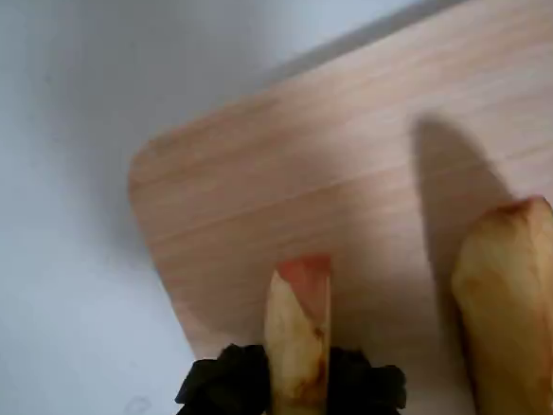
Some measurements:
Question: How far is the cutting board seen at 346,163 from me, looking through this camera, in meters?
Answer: From the viewpoint of this photo, the cutting board seen at 346,163 is 0.105 meters away.

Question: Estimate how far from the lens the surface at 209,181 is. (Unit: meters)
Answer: In this image, the depth of the surface at 209,181 is roughly 0.112 meters.

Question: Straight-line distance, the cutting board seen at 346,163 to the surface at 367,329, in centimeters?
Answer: As the crow flies, the cutting board seen at 346,163 to the surface at 367,329 is 5.6 centimeters.

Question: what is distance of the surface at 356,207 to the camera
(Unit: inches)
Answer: Relative to the camera, the surface at 356,207 sits at a depth of 4.2 inches.

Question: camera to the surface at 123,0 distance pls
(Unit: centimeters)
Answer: The z-distance from the camera to the surface at 123,0 is 10.8 centimeters.

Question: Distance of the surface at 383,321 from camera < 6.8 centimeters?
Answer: No

